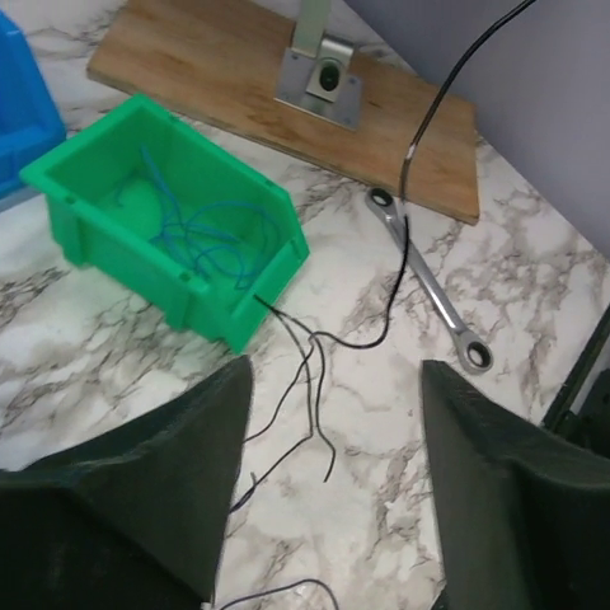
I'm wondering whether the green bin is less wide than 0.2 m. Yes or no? Yes.
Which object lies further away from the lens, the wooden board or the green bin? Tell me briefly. The wooden board, I'd say.
